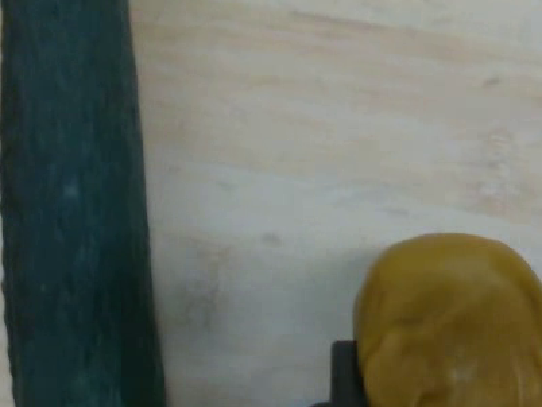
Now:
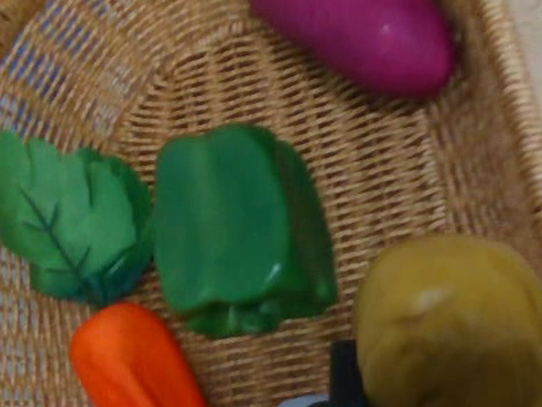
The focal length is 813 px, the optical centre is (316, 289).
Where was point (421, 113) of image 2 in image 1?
out of view
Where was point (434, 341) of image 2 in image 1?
moved
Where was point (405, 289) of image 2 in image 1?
moved
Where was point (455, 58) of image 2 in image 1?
out of view
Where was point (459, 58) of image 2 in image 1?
out of view
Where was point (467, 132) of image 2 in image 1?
out of view
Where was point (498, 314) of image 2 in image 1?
moved
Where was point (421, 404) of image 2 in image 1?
moved
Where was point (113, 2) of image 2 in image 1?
out of view
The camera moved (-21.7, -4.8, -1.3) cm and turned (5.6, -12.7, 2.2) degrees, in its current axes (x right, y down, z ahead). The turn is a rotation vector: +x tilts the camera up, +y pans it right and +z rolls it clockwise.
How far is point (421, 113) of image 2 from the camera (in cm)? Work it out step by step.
Same point in image 1: out of view, so can't triangulate
Depth ≈ 35.6 cm
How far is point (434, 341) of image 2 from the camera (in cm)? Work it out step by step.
Same point in image 1: it moved, so can't triangulate
Depth ≈ 15.6 cm
